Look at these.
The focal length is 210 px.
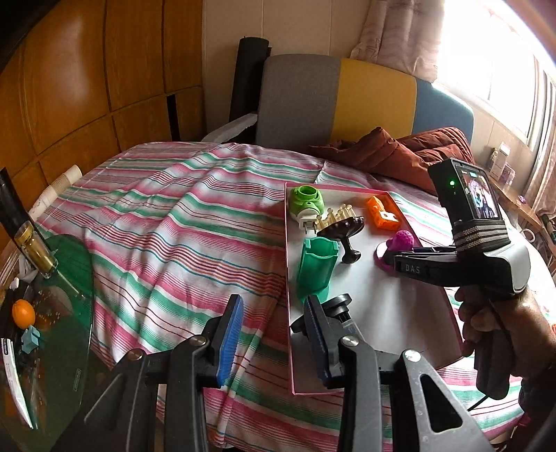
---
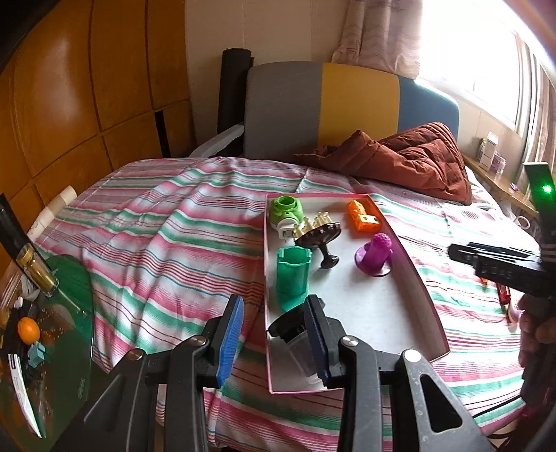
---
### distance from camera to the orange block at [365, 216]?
The camera is 31.5 centimeters from the orange block at [365, 216].

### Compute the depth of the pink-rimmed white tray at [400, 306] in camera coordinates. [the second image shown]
The pink-rimmed white tray at [400, 306] sits about 21.9 centimeters away.

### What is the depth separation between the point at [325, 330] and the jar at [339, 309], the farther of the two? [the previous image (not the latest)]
7.3 centimeters.

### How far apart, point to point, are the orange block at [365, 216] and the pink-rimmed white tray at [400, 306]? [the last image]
It comes to 15.3 centimeters.

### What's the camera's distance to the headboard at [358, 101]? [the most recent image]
Depth: 76.0 centimeters.

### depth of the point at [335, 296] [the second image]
Looks like 23.7 centimeters.

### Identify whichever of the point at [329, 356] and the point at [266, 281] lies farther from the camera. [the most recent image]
It would be the point at [266, 281].

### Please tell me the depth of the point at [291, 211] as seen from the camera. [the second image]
Approximately 30.3 centimeters.

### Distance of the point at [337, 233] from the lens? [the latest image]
Roughly 26.2 centimeters.

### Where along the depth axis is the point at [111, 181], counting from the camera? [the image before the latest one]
Looks like 43.3 centimeters.

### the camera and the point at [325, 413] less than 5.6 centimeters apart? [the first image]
No.

